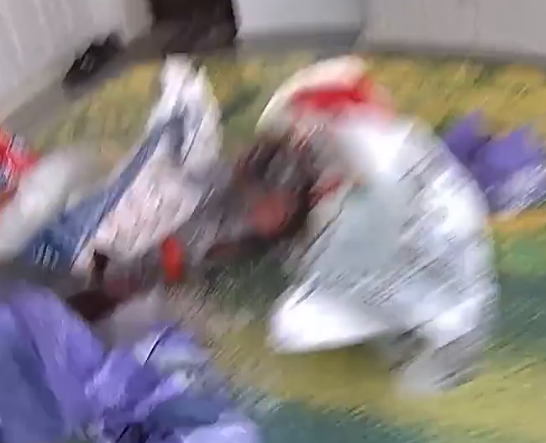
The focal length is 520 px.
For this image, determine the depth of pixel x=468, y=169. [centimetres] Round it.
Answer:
About 20 cm
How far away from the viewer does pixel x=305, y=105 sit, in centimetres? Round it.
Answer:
About 25 cm
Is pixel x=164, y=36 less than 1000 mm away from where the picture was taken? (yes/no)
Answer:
No
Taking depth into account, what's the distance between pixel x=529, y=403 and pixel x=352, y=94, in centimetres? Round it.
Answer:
About 18 cm
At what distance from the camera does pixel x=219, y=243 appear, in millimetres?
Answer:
About 216 mm
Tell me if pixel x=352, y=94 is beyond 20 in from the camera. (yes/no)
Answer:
No
